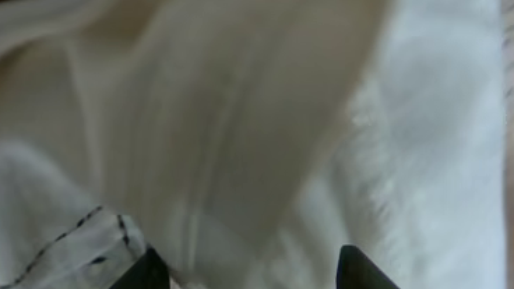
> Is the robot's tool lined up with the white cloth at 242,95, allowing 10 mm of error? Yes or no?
No
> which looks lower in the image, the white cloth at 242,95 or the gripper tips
The gripper tips
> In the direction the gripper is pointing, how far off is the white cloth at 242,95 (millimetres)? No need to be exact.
36 mm
